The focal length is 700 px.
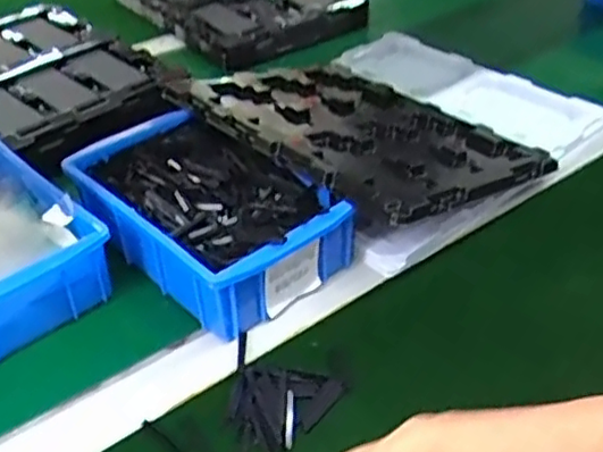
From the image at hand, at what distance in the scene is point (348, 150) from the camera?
570 millimetres

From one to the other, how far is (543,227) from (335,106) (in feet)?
0.72

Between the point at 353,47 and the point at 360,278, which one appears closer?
the point at 360,278

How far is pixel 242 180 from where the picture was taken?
1.751ft

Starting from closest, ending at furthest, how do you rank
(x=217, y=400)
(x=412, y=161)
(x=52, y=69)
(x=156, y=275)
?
(x=217, y=400) → (x=156, y=275) → (x=412, y=161) → (x=52, y=69)

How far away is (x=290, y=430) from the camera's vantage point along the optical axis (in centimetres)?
40.5

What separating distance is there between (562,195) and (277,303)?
0.29 m

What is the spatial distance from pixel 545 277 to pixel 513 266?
25 mm

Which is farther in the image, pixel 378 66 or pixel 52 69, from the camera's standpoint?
pixel 378 66

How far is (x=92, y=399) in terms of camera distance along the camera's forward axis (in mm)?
433

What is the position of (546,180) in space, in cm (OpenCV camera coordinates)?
(21.4, -4.0, 60.9)

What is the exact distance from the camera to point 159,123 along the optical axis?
0.58 m

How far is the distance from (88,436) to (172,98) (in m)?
0.31

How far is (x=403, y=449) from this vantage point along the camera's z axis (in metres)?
0.29

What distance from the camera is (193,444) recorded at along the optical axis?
1.333ft

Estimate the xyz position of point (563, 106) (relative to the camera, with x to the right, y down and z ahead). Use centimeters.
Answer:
(26.7, -12.2, 71.2)

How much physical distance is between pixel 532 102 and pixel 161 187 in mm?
434

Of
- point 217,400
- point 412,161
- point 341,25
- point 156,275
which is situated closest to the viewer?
point 217,400

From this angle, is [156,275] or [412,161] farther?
[412,161]

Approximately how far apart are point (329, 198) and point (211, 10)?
0.46 metres

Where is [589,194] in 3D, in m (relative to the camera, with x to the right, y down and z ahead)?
(0.251, -0.027, 0.608)

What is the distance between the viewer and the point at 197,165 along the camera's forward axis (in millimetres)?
539

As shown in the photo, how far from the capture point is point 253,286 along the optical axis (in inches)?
17.98
